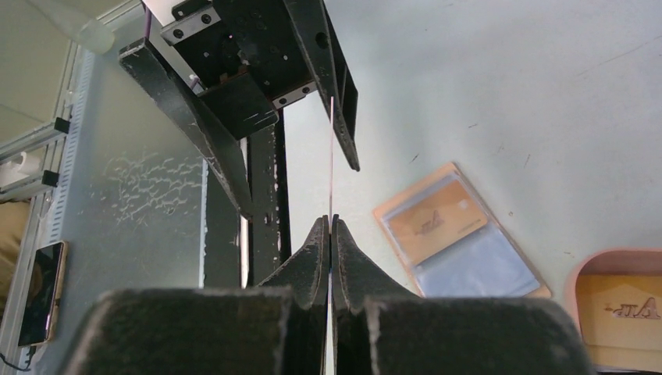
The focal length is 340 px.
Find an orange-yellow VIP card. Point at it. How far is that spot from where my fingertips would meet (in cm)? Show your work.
Where the fingertips would meet: at (330, 225), depth ≈ 14.9 cm
Orange-yellow VIP card: at (446, 216), depth ≈ 34.5 cm
Ahead = object depth − fingertip depth = 34.5 − 14.9 = 19.6 cm
Right of the fingertips ≈ 11.7 cm
Down from the fingertips ≈ 1.3 cm
Distance = √(ahead² + right² + down²) = √(19.6² + 11.7² + 1.3²) = 22.9 cm
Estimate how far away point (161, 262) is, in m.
0.489
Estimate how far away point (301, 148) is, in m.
0.455
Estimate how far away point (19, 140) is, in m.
0.741
